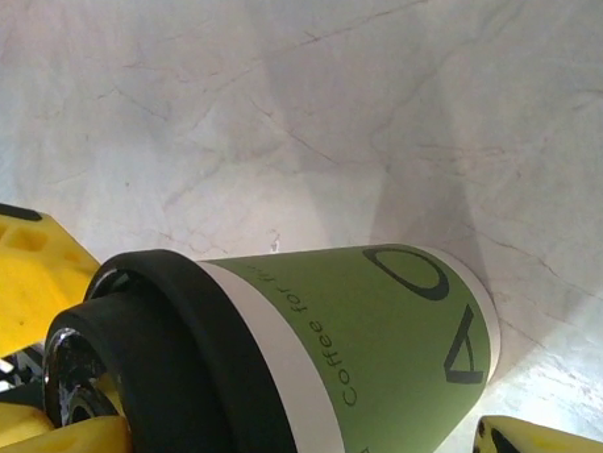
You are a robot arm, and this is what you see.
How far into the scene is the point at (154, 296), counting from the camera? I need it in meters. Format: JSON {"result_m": 0.10}
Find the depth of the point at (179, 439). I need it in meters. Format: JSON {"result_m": 0.08}
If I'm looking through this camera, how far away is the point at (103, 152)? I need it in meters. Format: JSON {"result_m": 0.35}
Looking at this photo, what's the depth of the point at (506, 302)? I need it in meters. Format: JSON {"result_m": 0.17}
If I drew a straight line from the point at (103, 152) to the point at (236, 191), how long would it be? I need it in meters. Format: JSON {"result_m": 0.14}
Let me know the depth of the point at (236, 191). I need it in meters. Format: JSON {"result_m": 0.26}
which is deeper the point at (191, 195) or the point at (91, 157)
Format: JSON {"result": "point at (91, 157)"}
